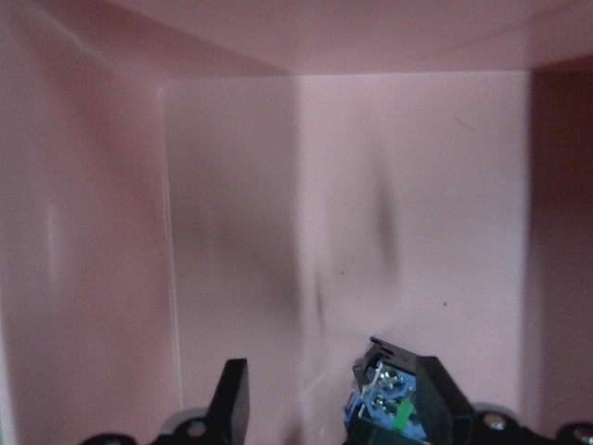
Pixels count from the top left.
closest to lens, point <246, 288> or point <104, 342> = point <104, 342>
lens-to-point <303, 379> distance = 7.8 in
point <412, 331> z distance from camera = 7.7 in
camera-nearest of point <188, 233> and point <555, 41> = point <555, 41>
point <527, 352> depth (from camera) = 7.6 in
point <246, 288>–point <527, 352> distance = 5.1 in
